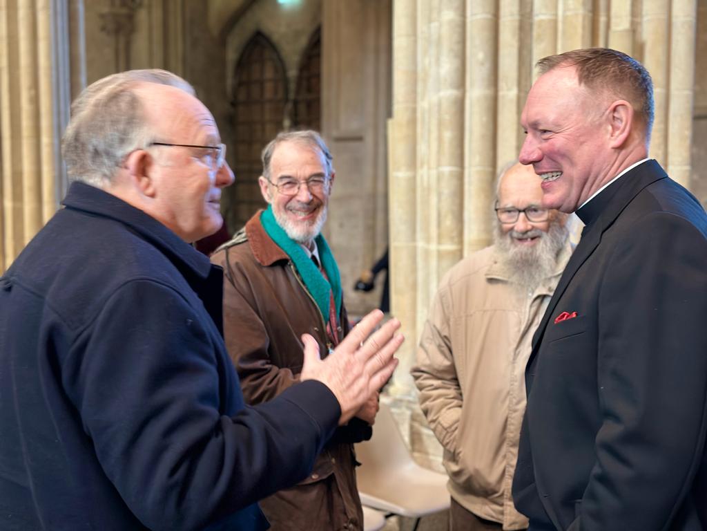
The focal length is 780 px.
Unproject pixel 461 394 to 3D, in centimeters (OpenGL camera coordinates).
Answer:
(39, -47, -282)

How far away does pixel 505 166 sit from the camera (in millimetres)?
2900

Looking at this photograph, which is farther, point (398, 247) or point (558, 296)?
point (398, 247)

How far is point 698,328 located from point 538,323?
51.4 inches

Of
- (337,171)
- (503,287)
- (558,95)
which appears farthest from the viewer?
(337,171)

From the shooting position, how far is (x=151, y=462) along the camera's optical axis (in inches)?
48.6

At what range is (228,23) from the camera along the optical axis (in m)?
13.3

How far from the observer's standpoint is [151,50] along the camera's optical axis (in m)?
12.3

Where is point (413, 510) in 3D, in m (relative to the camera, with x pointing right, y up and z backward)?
(0.27, -1.09, -3.47)

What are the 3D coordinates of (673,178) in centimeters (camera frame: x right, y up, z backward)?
(167, 45, -405)

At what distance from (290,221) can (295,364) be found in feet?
1.72

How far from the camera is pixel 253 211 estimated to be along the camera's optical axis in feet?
44.5

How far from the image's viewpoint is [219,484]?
1.28 meters

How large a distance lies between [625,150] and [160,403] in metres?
1.05

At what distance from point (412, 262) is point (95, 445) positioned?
362cm

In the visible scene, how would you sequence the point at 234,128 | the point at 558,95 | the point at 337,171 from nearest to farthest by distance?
the point at 558,95 → the point at 337,171 → the point at 234,128

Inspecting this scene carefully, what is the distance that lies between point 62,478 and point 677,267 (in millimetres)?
1132

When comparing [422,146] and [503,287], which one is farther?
[422,146]

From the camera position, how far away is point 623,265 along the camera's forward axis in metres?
1.43

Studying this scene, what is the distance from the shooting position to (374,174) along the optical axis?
1055 centimetres

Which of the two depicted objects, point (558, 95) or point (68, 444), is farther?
point (558, 95)

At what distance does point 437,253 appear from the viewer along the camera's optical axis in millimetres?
4426

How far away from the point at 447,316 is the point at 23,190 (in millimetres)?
4906
